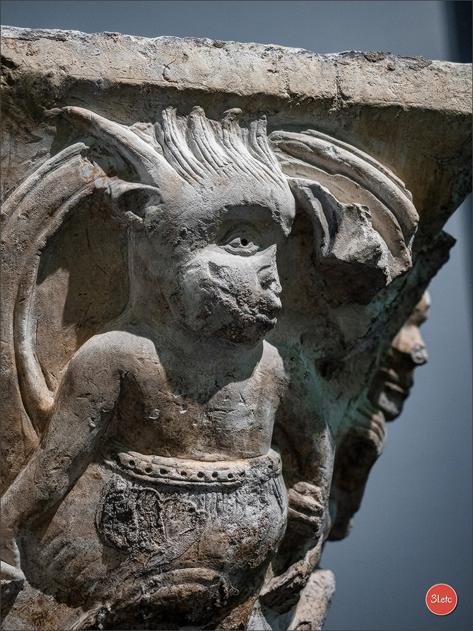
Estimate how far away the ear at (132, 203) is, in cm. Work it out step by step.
Edge pixels: (104, 200), (162, 200)
Real size ≈ 6.5 cm
Apparent size = 162 − 104 = 58 px
Focal length ≈ 1170 px
Distance from the camera = focal length × real size ÷ apparent size = 1170 × 6.5 ÷ 58 = 131.1 cm
